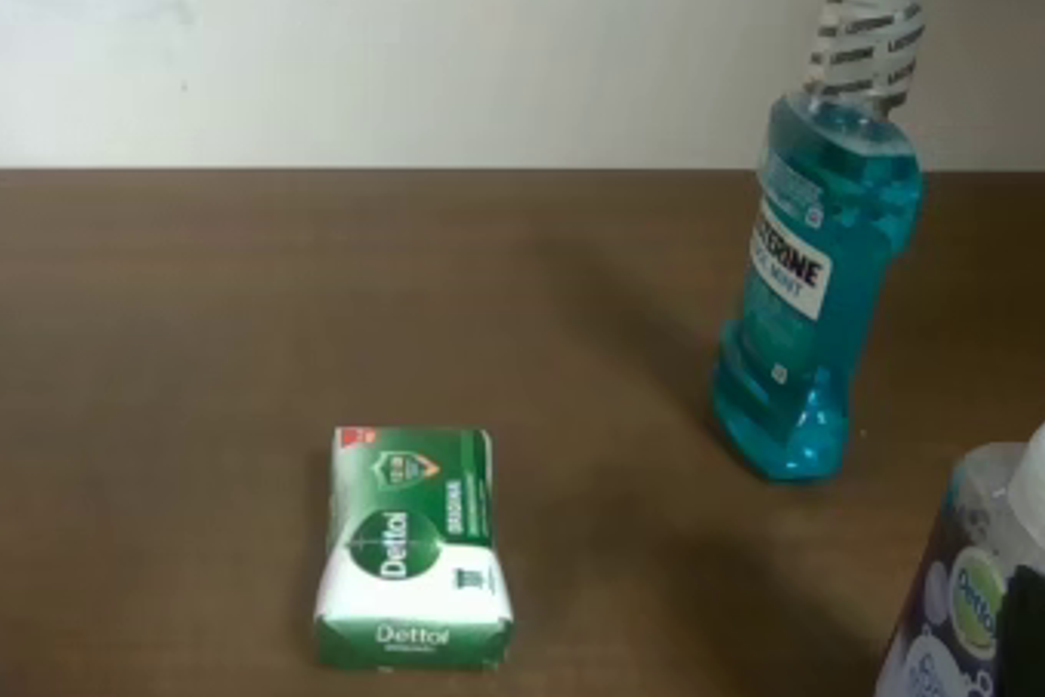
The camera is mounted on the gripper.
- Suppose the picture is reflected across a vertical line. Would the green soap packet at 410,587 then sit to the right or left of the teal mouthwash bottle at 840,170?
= right
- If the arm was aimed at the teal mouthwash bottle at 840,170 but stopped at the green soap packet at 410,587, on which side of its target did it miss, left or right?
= left
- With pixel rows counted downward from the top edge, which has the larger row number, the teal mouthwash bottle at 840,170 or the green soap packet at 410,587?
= the green soap packet
